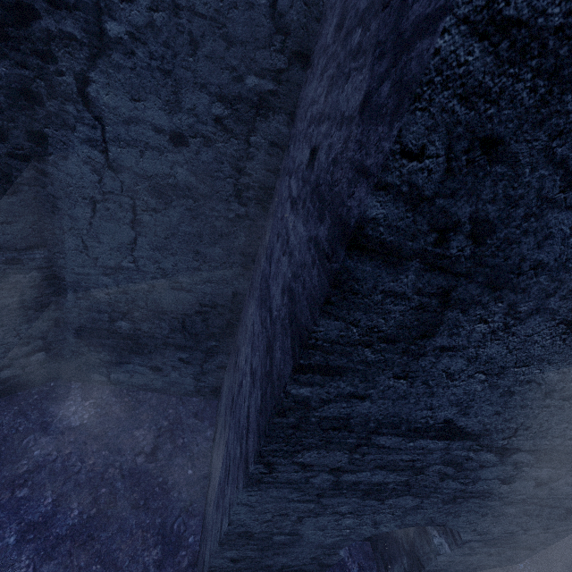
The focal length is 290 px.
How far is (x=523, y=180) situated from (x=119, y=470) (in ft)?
16.1

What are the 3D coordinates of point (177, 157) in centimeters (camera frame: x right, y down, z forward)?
(-115, -136, 304)

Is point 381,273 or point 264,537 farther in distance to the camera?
point 264,537

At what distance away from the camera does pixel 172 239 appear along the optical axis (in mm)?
3486

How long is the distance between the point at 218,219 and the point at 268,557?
329 centimetres

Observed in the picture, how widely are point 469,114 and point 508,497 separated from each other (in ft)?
9.26

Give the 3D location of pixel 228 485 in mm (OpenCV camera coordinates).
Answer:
(-463, 1603, 2295)

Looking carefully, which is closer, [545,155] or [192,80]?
[545,155]

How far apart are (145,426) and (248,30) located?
199 inches

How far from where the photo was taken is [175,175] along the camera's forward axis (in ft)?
10.3

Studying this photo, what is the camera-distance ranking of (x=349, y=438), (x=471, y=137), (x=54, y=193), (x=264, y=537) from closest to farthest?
(x=471, y=137), (x=349, y=438), (x=264, y=537), (x=54, y=193)

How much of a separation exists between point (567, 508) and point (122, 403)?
17.6ft

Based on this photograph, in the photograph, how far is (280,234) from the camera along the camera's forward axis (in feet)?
7.62

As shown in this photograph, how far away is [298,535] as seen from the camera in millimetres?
2221

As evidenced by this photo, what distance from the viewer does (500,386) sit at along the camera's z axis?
1469 mm

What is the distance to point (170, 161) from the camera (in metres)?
3.05

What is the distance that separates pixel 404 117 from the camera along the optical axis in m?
0.79

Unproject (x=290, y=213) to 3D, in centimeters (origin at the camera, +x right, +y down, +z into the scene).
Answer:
(3, -54, 210)

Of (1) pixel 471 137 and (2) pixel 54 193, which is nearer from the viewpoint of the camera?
(1) pixel 471 137

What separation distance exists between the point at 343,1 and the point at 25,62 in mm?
2773

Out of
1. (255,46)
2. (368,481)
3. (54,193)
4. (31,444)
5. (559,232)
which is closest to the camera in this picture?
(559,232)

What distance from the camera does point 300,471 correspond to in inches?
67.7

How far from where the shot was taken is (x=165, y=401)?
186 inches
